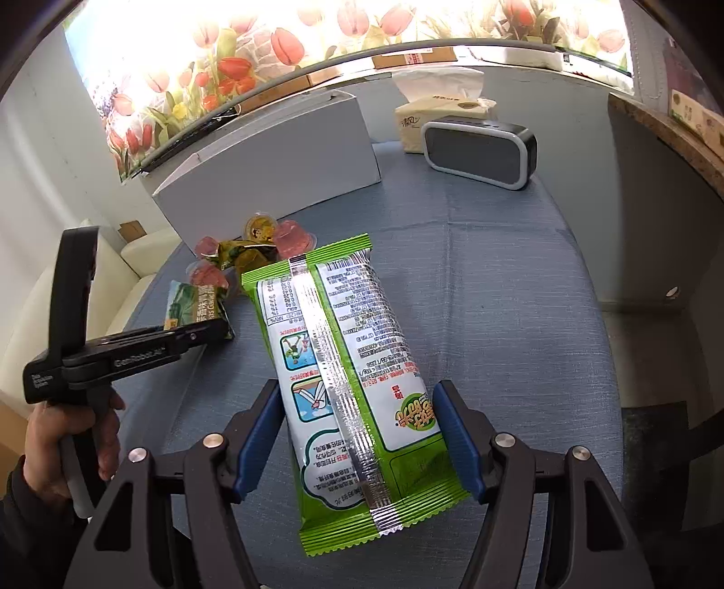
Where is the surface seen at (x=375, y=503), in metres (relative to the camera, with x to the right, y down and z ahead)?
(0.007, 0.071, 0.087)

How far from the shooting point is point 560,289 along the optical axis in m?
0.17

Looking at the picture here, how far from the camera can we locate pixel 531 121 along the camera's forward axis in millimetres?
376

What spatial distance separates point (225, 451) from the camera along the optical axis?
0.07 meters

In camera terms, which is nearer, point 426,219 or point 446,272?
point 446,272

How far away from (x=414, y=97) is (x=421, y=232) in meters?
0.25

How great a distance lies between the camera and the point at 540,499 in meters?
0.10

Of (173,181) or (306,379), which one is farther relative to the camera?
(173,181)

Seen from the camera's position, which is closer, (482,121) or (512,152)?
(512,152)

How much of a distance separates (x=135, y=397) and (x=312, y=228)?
284mm

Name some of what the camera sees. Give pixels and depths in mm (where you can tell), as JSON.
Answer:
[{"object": "dark speaker", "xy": [479, 147], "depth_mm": 246}, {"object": "tissue box", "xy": [433, 114], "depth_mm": 294}, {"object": "white box", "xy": [281, 150], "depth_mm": 275}, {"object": "tulip-print banner", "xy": [281, 41]}, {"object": "blue tablecloth", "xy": [506, 281], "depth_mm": 189}]

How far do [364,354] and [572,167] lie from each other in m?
0.65

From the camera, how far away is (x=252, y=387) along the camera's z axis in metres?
0.20

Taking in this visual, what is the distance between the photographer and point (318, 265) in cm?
14.4

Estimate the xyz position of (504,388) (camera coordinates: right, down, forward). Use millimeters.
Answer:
(87, 44, 145)

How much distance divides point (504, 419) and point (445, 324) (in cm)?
7.6

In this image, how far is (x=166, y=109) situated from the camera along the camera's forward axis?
45.0 cm

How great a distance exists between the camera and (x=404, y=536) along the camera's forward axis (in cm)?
11.1
